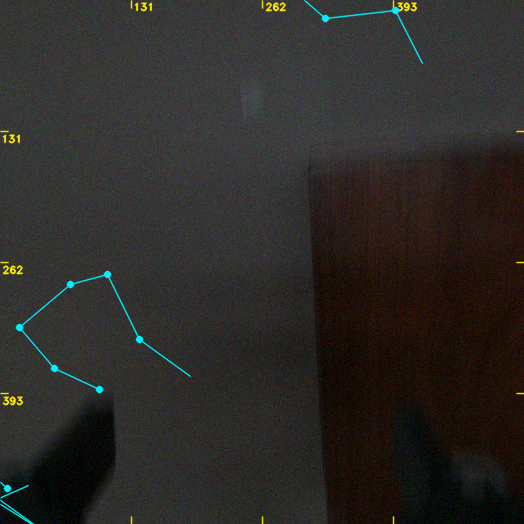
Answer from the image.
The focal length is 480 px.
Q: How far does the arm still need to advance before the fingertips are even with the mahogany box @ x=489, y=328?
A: 0.192 m
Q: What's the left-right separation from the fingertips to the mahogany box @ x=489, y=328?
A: right 0.165 m
